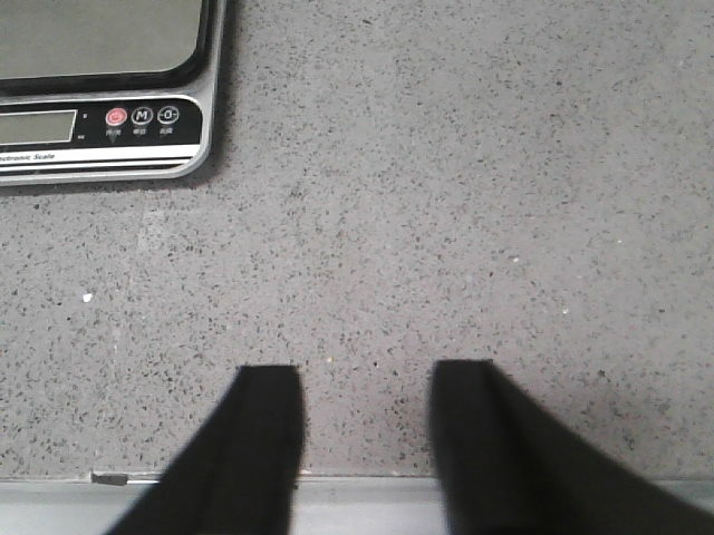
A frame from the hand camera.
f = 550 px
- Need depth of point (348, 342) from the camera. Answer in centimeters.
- 26.8 cm
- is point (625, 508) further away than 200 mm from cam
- no
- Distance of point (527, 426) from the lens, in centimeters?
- 8.9 cm
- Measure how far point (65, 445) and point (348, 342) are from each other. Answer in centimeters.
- 13.8 cm
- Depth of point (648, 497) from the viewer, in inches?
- 2.8 in
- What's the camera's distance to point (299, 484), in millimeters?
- 243 mm
